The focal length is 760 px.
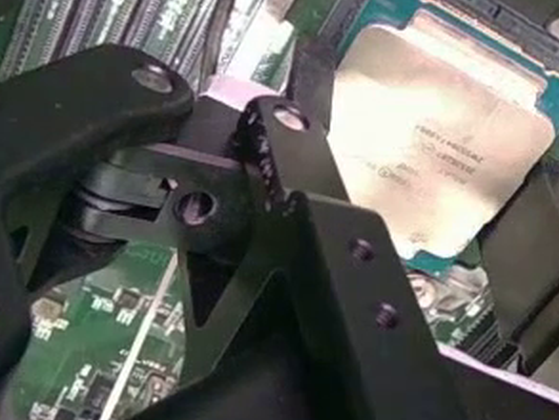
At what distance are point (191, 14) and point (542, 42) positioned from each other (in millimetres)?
67

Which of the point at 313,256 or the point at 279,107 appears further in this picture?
the point at 279,107

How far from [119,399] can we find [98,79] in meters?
0.134

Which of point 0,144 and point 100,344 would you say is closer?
point 0,144

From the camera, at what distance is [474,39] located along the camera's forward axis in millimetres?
133

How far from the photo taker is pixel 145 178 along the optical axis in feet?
0.341

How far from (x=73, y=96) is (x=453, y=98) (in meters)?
0.069

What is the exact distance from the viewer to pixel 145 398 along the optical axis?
0.213 m

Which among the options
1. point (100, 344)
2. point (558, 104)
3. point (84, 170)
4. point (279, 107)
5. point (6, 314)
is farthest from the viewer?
point (100, 344)

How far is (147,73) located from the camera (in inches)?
4.27

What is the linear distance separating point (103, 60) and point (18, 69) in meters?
0.059

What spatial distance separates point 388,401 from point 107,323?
0.144 meters

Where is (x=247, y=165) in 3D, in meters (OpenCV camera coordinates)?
(-0.004, -0.006, 0.108)

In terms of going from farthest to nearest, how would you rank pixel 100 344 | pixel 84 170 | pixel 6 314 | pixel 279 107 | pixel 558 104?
pixel 100 344 > pixel 558 104 > pixel 279 107 > pixel 84 170 > pixel 6 314

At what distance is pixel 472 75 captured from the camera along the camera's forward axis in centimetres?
13.2

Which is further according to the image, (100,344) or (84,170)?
(100,344)

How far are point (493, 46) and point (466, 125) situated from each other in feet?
0.050

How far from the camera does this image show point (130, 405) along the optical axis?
21.5cm

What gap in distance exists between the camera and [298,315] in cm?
8.3

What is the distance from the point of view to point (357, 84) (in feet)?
0.446

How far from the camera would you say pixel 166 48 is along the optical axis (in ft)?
0.496

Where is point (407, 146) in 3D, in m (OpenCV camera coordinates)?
(0.024, -0.012, 0.142)

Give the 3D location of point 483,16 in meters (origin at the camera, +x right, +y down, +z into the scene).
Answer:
(0.038, -0.036, 0.135)
